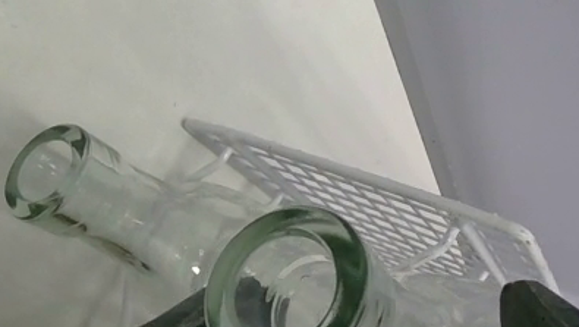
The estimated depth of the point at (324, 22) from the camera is 31 centimetres.
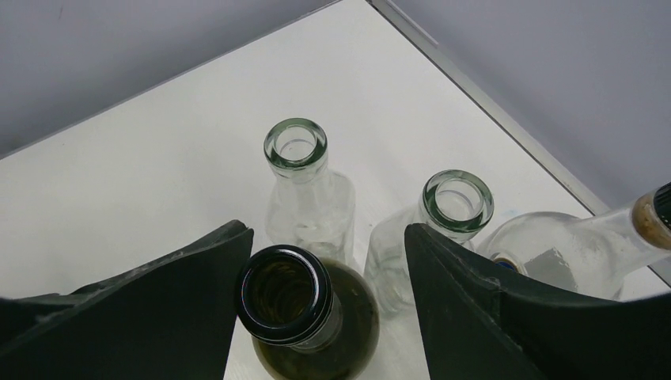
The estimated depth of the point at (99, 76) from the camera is 51 centimetres.
